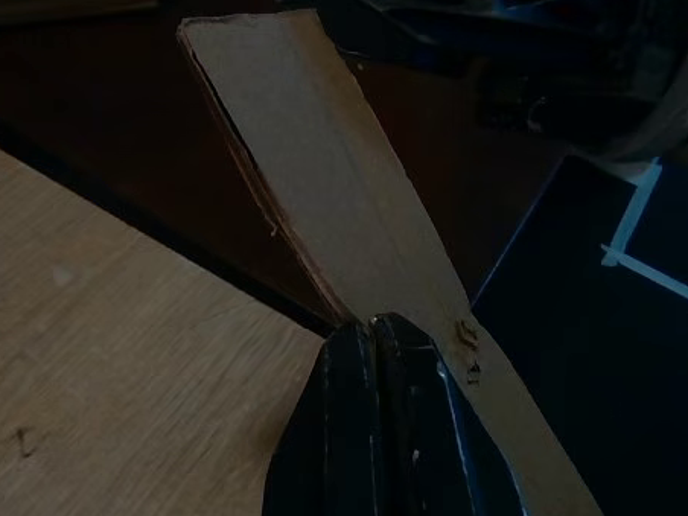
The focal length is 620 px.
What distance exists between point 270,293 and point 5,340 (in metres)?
0.12

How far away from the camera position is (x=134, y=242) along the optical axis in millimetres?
286

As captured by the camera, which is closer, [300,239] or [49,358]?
[300,239]

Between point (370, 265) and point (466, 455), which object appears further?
point (370, 265)

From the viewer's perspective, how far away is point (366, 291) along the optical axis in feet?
0.41

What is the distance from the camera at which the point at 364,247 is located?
12.9cm

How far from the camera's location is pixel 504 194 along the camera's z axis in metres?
0.37

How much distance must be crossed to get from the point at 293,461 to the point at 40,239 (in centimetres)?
24.9

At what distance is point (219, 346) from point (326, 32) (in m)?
0.15

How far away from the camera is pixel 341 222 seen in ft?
0.41

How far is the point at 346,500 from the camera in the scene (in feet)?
0.22

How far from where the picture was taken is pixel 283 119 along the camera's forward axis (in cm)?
12.5

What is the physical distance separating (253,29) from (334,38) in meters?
0.03

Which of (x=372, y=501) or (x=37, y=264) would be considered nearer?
(x=372, y=501)

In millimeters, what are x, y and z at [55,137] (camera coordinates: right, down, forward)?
(-170, -71, 354)

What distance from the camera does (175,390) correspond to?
0.24m

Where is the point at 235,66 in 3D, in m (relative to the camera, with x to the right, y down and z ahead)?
(-0.022, -0.038, 0.122)

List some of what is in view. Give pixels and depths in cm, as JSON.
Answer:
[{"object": "strip", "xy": [312, 163], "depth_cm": 12.7}]
